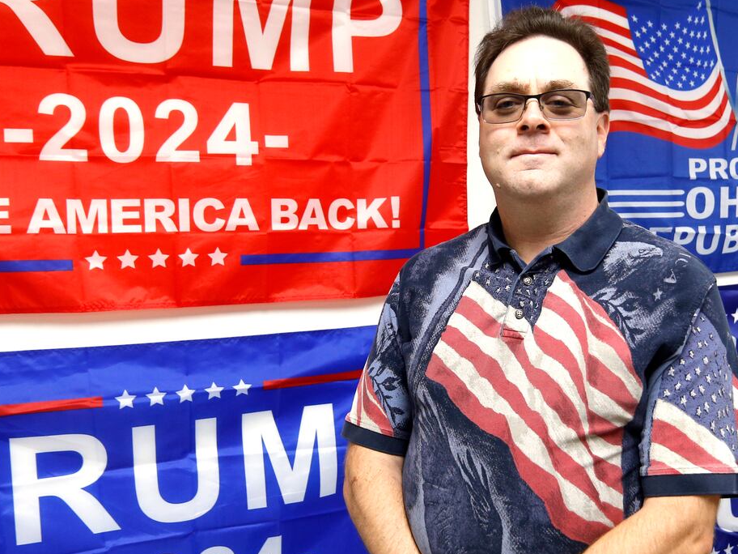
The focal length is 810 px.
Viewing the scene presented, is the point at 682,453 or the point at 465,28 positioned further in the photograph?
the point at 465,28

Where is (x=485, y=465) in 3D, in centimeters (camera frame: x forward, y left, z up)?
(106, -15, -25)

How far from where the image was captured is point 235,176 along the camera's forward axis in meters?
1.60

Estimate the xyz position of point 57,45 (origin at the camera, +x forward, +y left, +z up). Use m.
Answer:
(1.48, 0.55, 0.41)

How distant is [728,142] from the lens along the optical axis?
82.8 inches

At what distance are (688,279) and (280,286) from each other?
0.87 meters

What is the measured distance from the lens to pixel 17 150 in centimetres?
146

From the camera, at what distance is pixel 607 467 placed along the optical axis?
1.01 m

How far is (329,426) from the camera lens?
173 cm

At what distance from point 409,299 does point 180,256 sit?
1.82ft

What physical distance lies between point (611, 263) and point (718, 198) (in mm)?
1202

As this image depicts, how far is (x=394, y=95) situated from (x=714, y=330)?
928mm

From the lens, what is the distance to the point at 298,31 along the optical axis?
1642 mm

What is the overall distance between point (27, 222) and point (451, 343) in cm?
82

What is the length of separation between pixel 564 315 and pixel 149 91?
0.92 metres

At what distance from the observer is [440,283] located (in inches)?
47.1

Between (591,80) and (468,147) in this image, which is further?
(468,147)

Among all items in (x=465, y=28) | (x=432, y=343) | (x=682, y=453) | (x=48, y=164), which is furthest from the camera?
(x=465, y=28)

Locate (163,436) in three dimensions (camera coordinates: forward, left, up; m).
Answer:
(1.60, 0.41, -0.32)

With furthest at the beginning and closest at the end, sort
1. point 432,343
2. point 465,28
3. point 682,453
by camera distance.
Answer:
point 465,28 → point 432,343 → point 682,453

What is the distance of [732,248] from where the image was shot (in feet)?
6.98

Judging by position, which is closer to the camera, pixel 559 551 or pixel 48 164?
pixel 559 551

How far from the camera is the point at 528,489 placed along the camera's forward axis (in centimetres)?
103
